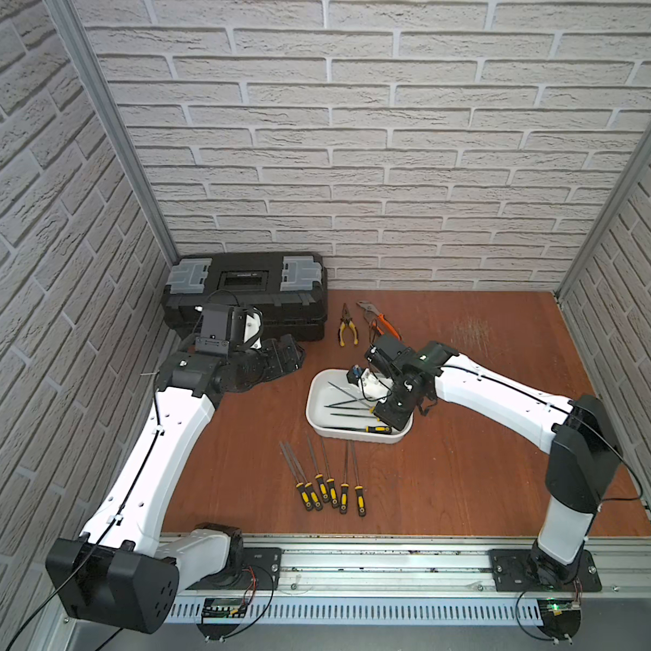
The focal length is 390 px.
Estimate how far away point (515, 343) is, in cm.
112.0
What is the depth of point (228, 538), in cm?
64.4
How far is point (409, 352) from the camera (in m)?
0.679
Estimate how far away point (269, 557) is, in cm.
76.3
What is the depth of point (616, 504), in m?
0.848
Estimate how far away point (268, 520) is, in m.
0.817
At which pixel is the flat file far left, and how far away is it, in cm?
(302, 489), 84.8 cm
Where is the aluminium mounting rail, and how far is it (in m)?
(315, 570), 0.768 m
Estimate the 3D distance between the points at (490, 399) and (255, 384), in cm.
37.5
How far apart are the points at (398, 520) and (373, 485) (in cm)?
8.6
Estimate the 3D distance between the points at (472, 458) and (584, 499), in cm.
43.1
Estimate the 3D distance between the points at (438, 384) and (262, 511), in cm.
50.3
